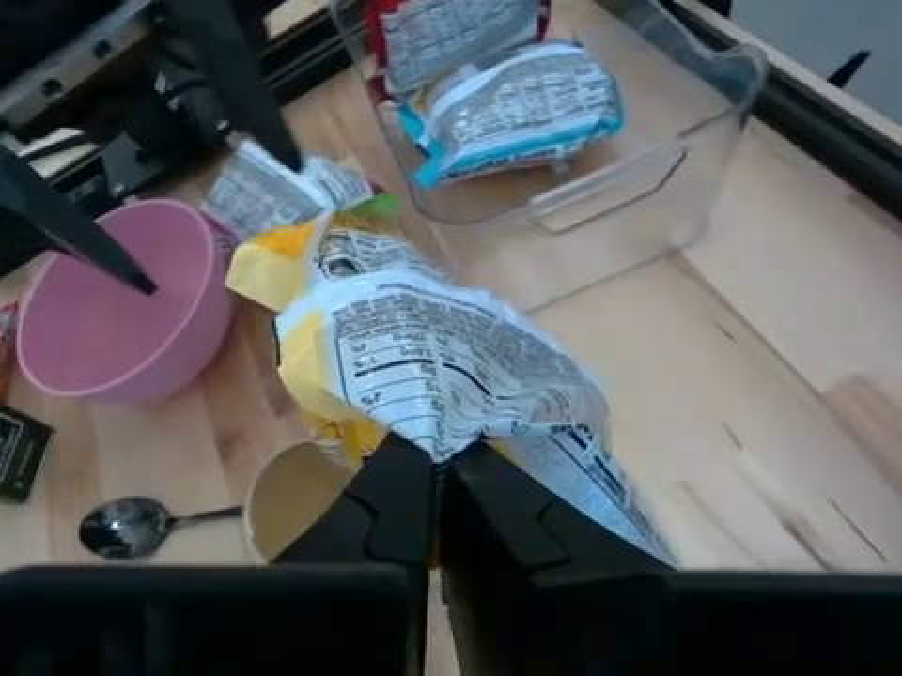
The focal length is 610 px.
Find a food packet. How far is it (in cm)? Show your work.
Location: (508, 115)
Opposite edges: (413, 139), (614, 83)
Apparent size = √((614 - 413)² + (139 - 83)²) = 209 px
True size ≈ 13.3 cm
Depth = focal length × true size / apparent size = 610 × 13.3 / 209 = 38.8 cm
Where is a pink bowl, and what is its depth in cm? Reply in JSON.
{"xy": [119, 346], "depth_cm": 44.3}
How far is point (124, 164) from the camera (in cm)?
54.5
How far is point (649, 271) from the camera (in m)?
0.35
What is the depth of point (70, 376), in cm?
40.8
